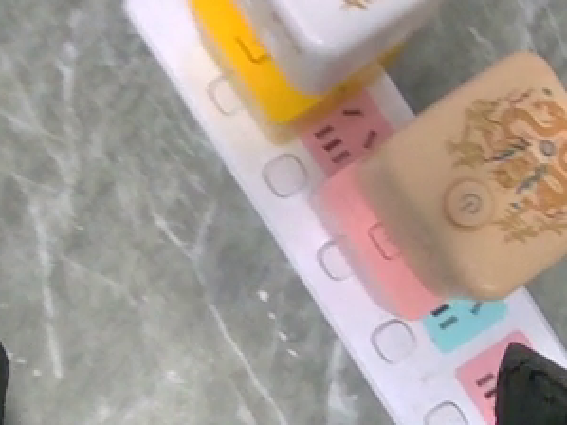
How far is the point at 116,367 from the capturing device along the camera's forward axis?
1.239 feet

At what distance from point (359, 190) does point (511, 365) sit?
14.9cm

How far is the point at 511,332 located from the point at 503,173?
0.137 metres

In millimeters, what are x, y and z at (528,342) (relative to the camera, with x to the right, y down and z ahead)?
(105, 56, 347)

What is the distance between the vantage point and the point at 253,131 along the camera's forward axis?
35.0cm

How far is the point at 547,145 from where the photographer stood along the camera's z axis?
0.231 m

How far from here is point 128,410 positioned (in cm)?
37.7

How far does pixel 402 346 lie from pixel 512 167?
0.441ft

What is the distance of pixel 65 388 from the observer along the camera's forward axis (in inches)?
14.86

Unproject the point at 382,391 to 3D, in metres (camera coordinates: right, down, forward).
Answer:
(0.042, 0.077, 0.346)

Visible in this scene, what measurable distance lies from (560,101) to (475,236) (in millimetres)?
46

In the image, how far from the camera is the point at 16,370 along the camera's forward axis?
0.378 metres

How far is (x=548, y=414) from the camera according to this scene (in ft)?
0.382

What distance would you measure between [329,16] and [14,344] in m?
0.232

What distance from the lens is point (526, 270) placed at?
23.0 centimetres

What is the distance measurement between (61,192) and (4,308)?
0.060 metres

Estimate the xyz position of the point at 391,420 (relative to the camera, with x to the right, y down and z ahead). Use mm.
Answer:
(50, 97, 376)

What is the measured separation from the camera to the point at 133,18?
0.356 meters
